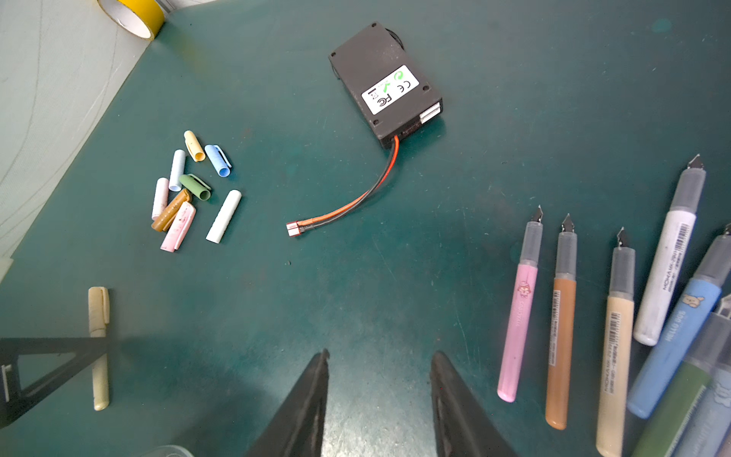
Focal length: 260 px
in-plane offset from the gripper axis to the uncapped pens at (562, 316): Right: 116 mm; down: 35 mm.
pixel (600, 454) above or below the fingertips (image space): Below.
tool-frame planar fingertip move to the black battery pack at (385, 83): Right: 10 mm; up: 87 mm.
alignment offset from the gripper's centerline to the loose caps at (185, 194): Left: 238 mm; down: 29 mm.
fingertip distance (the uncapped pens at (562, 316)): 133 mm.
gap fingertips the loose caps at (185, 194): 338 mm.
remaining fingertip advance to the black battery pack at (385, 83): 222 mm.
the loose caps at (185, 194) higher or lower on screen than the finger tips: Higher.
